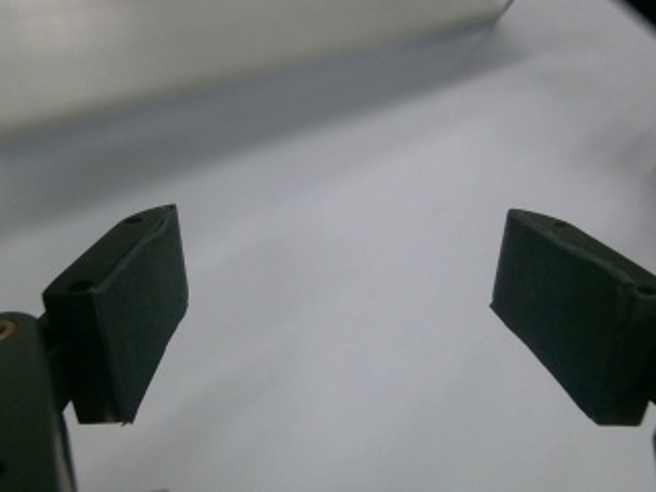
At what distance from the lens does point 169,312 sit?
9.4 centimetres

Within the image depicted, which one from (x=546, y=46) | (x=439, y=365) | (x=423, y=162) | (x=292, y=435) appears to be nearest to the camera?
(x=292, y=435)

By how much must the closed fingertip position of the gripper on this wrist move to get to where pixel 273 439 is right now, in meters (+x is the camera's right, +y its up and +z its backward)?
(-0.026, -0.066, -0.052)

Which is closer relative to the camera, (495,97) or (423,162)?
(423,162)

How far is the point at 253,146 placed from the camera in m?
0.232

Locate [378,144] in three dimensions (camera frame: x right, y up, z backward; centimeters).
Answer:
(3.0, 6.0, -26.6)

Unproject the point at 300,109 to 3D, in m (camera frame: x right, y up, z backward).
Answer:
(-0.016, 0.079, -0.258)

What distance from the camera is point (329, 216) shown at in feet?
0.744

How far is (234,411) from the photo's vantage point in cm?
16.5

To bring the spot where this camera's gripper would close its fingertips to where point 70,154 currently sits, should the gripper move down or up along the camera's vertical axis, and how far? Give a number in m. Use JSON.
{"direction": "up", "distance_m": 0.047}

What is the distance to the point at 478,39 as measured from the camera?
1.201ft

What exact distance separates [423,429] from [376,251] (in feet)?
0.280

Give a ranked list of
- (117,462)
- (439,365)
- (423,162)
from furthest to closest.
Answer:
(423,162) → (439,365) → (117,462)

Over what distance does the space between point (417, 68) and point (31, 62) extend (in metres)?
0.238

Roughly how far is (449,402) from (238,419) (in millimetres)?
93

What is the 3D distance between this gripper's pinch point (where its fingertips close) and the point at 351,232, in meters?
0.114

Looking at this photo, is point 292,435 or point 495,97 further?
point 495,97

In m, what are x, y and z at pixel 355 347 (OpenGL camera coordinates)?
(0.012, -0.044, -0.195)

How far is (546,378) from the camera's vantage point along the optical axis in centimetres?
22.2

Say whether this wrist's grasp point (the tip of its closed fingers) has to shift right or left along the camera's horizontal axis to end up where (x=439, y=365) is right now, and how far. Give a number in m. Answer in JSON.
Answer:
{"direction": "right", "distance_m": 0.045}

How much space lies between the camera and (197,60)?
0.757 feet

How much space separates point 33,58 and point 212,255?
4.84 inches

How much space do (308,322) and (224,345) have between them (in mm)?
38

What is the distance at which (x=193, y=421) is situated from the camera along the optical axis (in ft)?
0.519

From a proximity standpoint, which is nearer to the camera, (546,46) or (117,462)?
(117,462)

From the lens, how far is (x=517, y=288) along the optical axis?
100mm

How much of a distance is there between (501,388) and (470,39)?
11.04 inches
